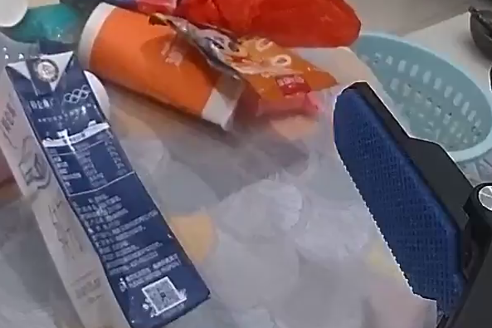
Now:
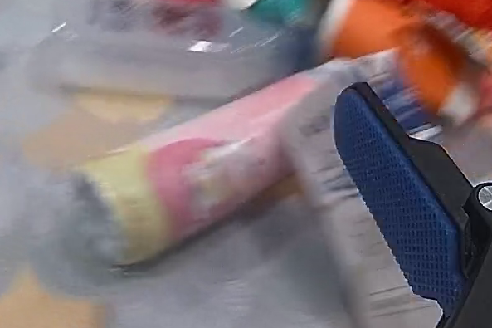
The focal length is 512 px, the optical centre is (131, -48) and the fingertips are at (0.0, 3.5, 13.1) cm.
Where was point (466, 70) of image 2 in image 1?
[219, 76]
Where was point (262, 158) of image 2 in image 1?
out of view
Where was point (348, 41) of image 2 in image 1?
[101, 54]
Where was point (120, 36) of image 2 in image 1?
out of view
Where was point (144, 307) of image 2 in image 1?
out of view
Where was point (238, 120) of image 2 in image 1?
out of view
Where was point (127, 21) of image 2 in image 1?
out of view
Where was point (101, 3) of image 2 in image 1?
out of view
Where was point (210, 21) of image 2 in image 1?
out of view
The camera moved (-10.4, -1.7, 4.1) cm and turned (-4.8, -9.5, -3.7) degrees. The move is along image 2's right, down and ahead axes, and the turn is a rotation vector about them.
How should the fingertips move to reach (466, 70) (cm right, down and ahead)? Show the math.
Same point in image 1: (219, 76)
Lens distortion: too large to triangulate
Estimated depth ≈ 26.5 cm
Right of the camera ≈ 21.1 cm
Down from the camera ≈ 7.4 cm
Offset = (right, down, depth) - fingertips = (21.1, 7.4, 26.5) - (0.0, 3.5, 13.1) = (21.1, 3.9, 13.4) cm
Between the fingers? no
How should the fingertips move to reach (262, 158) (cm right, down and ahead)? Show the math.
Same point in image 1: out of view, so can't triangulate
Estimated depth ≈ 21.7 cm
Right of the camera ≈ 6.0 cm
Down from the camera ≈ 9.5 cm
Offset = (right, down, depth) - fingertips = (6.0, 9.5, 21.7) - (0.0, 3.5, 13.1) = (6.0, 6.0, 8.6) cm
Between the fingers? no
